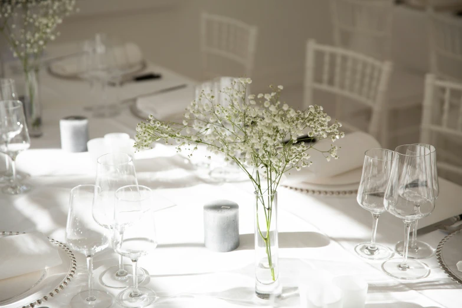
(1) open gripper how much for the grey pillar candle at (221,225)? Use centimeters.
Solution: 5.8 cm
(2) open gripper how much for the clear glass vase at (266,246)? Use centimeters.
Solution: 3.4 cm
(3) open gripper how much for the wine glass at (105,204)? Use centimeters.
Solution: 8.0 cm
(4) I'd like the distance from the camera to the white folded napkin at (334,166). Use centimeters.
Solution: 168.8 cm
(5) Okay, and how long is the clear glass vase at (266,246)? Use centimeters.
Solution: 16.1 cm
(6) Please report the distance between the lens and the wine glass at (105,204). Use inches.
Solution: 53.2 in
